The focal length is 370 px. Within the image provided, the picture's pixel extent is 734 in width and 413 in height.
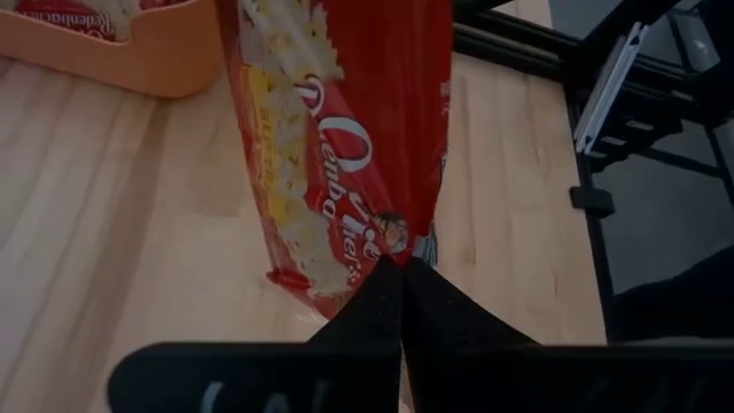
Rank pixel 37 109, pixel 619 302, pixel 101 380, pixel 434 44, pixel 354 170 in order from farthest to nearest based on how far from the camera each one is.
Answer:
pixel 619 302
pixel 37 109
pixel 101 380
pixel 354 170
pixel 434 44

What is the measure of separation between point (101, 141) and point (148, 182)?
5.4 centimetres

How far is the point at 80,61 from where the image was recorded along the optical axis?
292 millimetres

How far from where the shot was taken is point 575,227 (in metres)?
0.423

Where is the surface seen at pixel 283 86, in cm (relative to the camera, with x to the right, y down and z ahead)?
(-2.7, -3.8, 11.5)

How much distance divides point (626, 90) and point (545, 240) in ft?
0.923

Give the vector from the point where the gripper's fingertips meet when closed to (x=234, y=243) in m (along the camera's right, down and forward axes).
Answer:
(-0.123, 0.009, 0.201)

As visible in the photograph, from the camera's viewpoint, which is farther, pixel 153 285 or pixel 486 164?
pixel 486 164

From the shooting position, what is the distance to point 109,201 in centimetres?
29.5

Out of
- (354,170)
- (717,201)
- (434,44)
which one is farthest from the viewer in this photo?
(717,201)

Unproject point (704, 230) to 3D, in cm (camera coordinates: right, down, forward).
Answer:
(150.6, 9.0, 164.8)

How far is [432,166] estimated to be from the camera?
3.86 inches

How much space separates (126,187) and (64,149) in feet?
0.190

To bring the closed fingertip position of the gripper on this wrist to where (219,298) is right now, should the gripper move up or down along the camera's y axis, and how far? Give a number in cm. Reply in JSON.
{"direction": "down", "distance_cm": 5.1}

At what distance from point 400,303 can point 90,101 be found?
1.202 ft

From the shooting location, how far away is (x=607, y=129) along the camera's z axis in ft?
1.841

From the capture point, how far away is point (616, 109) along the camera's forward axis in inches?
20.81

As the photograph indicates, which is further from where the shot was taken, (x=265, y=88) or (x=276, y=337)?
(x=276, y=337)

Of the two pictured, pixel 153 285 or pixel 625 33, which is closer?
pixel 153 285

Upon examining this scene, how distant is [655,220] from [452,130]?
5.319 ft

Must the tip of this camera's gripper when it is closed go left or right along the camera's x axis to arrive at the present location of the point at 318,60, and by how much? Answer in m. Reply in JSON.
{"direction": "left", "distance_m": 0.024}

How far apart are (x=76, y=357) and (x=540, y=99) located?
1.796ft

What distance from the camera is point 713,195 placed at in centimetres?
176.4

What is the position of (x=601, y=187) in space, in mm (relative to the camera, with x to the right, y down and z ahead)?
(286, -28, 454)

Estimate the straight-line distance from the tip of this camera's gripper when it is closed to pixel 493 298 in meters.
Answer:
0.282

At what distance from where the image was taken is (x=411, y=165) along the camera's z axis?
97 millimetres

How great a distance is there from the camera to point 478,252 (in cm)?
37.4
